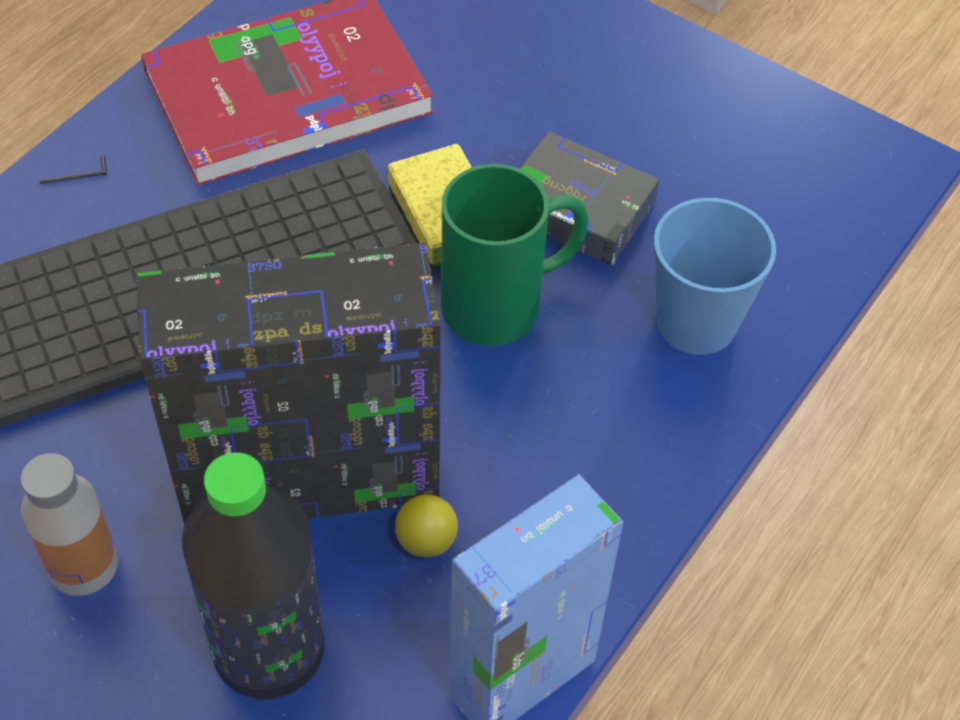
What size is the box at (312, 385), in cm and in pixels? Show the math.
Real size: about 16.4 cm
Edges: (152, 403), (439, 372)
Size in the image = sqrt((439 - 152)^2 + (403 - 372)^2) = 289 px
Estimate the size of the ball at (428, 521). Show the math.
Real size: about 3.8 cm
Edges: (413, 553), (440, 498)
Size in the image = sqrt((440 - 413)^2 + (553 - 498)^2) = 61 px
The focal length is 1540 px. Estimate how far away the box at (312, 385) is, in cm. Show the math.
Depth = focal length * real size / size in the image = 1540 * 16.4 / 289 = 87.4 cm
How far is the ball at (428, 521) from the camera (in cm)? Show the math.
Depth = focal length * real size / size in the image = 1540 * 3.8 / 61 = 95.9 cm
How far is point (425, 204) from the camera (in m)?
1.12
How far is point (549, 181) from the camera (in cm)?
114.2
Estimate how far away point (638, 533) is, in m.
1.00
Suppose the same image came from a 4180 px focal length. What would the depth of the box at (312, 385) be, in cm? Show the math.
Depth = focal length * real size / size in the image = 4180 * 16.4 / 289 = 237.2 cm
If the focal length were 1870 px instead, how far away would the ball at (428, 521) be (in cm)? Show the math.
Depth = focal length * real size / size in the image = 1870 * 3.8 / 61 = 116.5 cm
